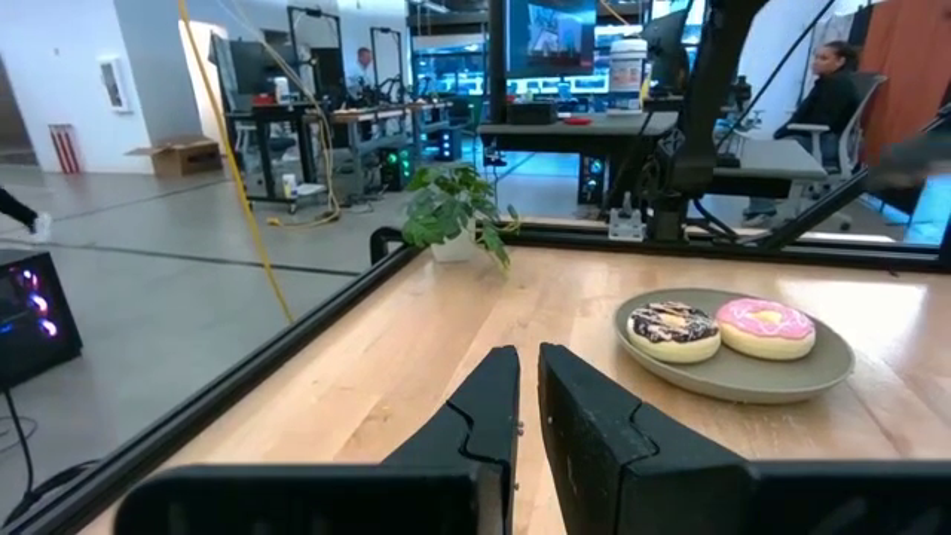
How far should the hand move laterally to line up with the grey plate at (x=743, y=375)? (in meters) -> Should be 0.206 meters right.
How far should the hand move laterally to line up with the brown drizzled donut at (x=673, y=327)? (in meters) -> Should be 0.158 meters right.
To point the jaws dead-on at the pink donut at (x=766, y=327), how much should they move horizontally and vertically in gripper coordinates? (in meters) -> You'd move 0.236 meters right and 0.130 meters down.
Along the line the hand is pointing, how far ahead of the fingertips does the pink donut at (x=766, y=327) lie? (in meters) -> 0.275 meters or so.
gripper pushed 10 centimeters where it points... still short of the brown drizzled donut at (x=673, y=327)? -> yes
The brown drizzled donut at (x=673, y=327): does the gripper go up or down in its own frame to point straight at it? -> Shift down.
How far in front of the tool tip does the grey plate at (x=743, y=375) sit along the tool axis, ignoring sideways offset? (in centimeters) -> About 24.4 centimeters along the axis.
